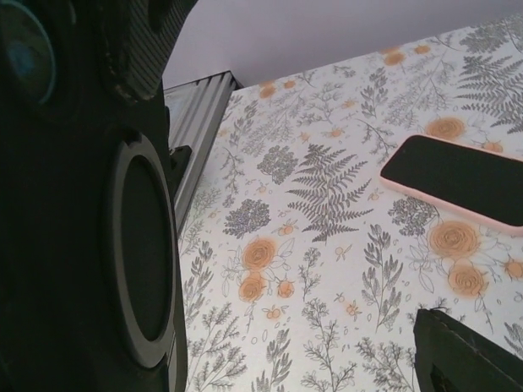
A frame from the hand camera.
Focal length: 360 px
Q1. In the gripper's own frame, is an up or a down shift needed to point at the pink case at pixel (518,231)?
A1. down

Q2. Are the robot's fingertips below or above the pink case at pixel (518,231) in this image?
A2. below

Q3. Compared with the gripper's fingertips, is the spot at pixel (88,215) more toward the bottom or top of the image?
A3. top

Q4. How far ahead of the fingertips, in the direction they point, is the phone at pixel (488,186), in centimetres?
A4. roughly 24.2 centimetres

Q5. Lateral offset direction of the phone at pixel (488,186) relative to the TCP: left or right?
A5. right

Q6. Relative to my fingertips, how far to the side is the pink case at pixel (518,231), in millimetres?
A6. 199 millimetres right

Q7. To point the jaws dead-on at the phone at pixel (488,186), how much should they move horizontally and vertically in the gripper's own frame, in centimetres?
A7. 19.1 centimetres right; 5.5 centimetres down

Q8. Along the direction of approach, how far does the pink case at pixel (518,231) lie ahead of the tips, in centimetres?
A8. roughly 19.7 centimetres

